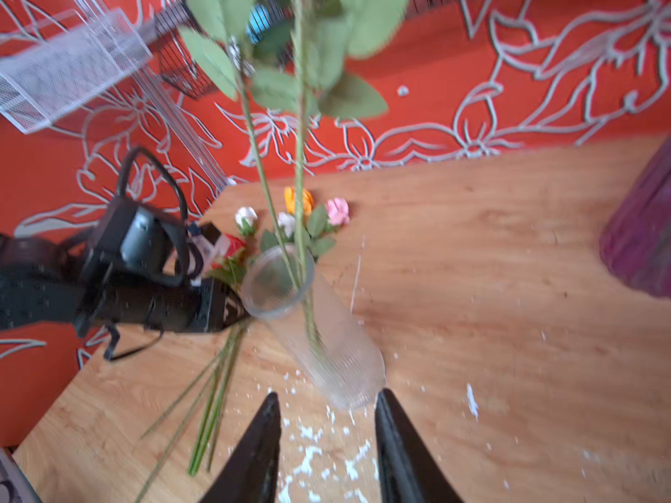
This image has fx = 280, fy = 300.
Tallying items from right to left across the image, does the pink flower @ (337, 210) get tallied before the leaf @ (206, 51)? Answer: Yes
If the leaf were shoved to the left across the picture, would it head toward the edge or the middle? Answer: The edge
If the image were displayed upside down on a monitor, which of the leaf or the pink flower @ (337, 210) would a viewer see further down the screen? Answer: The leaf
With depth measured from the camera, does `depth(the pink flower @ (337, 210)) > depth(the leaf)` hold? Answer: Yes
